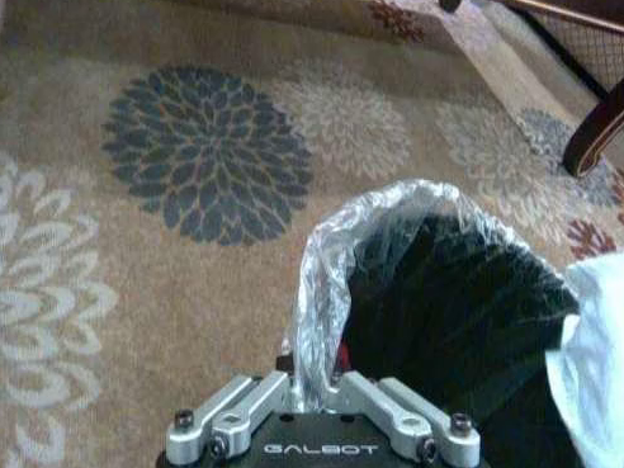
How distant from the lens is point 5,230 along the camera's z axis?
0.51 metres

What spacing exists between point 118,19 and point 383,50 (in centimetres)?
70.6

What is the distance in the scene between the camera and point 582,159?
1137 millimetres

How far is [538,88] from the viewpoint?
4.738 feet

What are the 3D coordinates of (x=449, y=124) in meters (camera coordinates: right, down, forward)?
(0.352, -0.212, 1.077)

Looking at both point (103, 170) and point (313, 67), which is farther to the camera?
point (313, 67)

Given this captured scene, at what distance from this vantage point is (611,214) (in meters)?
1.13

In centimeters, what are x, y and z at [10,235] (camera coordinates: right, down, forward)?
(-39.1, 0.1, 50.4)

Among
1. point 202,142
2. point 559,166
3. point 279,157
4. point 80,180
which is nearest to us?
point 80,180

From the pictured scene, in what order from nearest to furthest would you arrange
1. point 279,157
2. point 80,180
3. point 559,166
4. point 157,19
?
1. point 80,180
2. point 279,157
3. point 157,19
4. point 559,166

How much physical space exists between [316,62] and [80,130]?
1.862ft

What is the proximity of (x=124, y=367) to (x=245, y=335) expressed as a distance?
0.16m

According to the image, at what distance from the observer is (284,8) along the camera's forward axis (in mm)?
1104

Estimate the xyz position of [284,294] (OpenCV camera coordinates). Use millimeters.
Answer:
(-43, 68, 618)

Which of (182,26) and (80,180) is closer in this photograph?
(80,180)

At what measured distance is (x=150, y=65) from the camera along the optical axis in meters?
0.78

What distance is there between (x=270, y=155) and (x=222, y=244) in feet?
0.66

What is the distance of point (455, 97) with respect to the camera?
3.877ft

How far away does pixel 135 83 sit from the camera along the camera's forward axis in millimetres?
739

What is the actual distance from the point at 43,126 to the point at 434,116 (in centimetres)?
87.4

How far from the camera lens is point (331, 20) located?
3.832 feet

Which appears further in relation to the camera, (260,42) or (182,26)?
(260,42)

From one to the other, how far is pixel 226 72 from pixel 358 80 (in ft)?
1.14
